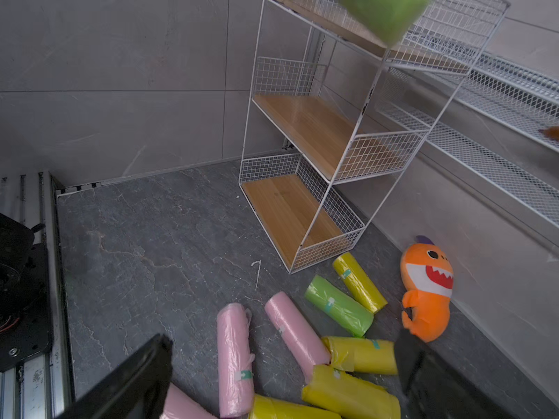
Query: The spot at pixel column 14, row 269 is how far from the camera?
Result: 321 mm
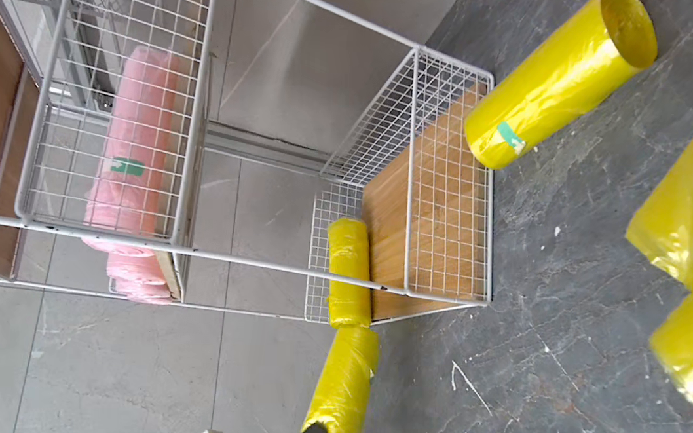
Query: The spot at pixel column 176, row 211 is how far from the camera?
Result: 289 mm
